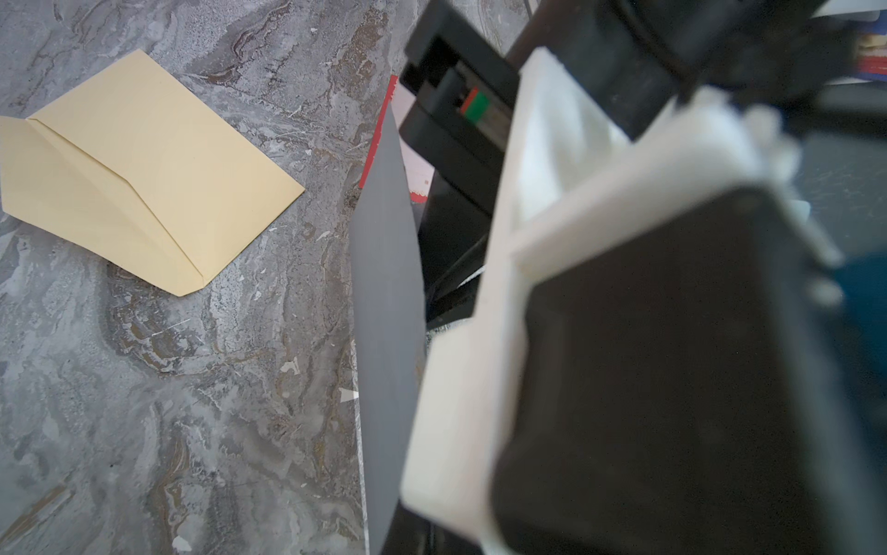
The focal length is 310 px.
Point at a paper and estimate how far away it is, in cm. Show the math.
Pixel: (127, 170)
Endpoints: (76, 243), (198, 99)
Size in the image = sqrt((198 - 76)^2 + (243 - 99)^2) = 189 px
Real size ≈ 15.2 cm
Depth = focal length * real size / size in the image = 310 * 15.2 / 189 = 24.9 cm
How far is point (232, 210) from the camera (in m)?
0.261
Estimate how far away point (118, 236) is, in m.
0.236
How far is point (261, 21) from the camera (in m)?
0.320
